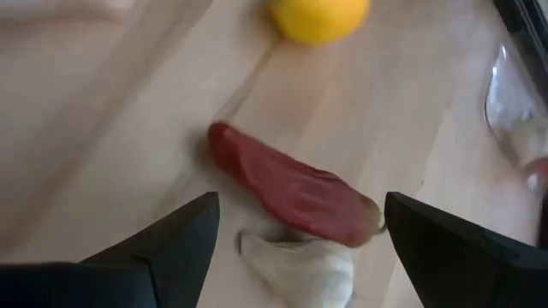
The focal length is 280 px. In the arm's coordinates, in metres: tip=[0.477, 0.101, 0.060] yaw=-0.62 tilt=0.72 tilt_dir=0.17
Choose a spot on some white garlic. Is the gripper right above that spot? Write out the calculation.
White garlic: pixel (299, 265)
Where the gripper would land: (261, 199)
Error right in the image ~ 0.023 m
Error up in the image ~ -0.035 m
Image right, in the arm's axes = (cos(yaw), sin(yaw)) = (cos(-0.62), sin(-0.62)) = (0.814, -0.581)
Image up, in the arm's axes = (-sin(yaw), cos(yaw)) = (0.581, 0.814)
Move = error right * image right + error up * image up = 0.023 * (0.814, -0.581) + (-0.035) * (0.581, 0.814) = (-0.002, -0.042) m
New position = tip + move = (0.477, 0.101) + (-0.002, -0.042) = (0.475, 0.059) m
Length of the move = sqrt((-0.002)**2 + (-0.042)**2) = 0.042 m
Lined up (within 0.02 m)? 0.042 >= 0.02, so no
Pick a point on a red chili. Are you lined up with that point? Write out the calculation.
Red chili: pixel (291, 192)
Where the gripper would land: (261, 199)
Error right in the image ~ 0.016 m
Error up in the image ~ 0.003 m
Image right, in the arm's axes = (cos(yaw), sin(yaw)) = (cos(-0.62), sin(-0.62)) = (0.814, -0.581)
Image up, in the arm's axes = (-sin(yaw), cos(yaw)) = (0.581, 0.814)
Move = error right * image right + error up * image up = 0.016 * (0.814, -0.581) + 0.003 * (0.581, 0.814) = (0.015, -0.007) m
New position = tip + move = (0.477, 0.101) + (0.015, -0.007) = (0.492, 0.094) m
Length of the move = sqrt(0.015**2 + (-0.007)**2) = 0.017 m
Lined up (within 0.02 m)? 0.017 < 0.02, so yes
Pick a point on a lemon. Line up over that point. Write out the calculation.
Lemon: pixel (318, 13)
Where the gripper would land: (261, 199)
Error right in the image ~ 0.026 m
Error up in the image ~ 0.102 m
Image right, in the arm's axes = (cos(yaw), sin(yaw)) = (cos(-0.62), sin(-0.62)) = (0.814, -0.581)
Image up, in the arm's axes = (-sin(yaw), cos(yaw)) = (0.581, 0.814)
Move = error right * image right + error up * image up = 0.026 * (0.814, -0.581) + 0.102 * (0.581, 0.814) = (0.080, 0.068) m
New position = tip + move = (0.477, 0.101) + (0.080, 0.068) = (0.557, 0.169) m
Length of the move = sqrt(0.080**2 + 0.068**2) = 0.105 m
Lined up before the move (within 0.02 m)? 0.105 >= 0.02, so no
